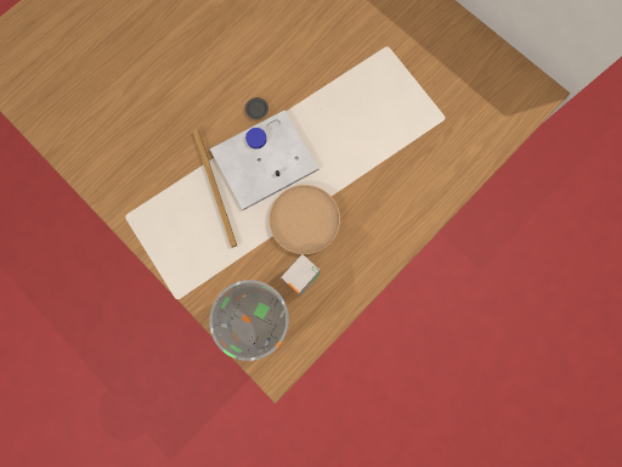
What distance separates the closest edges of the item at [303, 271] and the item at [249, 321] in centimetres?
2.2
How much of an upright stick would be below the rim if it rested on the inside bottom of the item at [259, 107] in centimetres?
0.7
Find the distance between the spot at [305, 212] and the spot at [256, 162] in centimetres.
14.8
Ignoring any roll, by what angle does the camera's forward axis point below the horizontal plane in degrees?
80
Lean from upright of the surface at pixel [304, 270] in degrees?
90
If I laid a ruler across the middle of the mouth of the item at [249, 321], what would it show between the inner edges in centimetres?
12.8
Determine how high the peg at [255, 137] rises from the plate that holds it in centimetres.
1.1
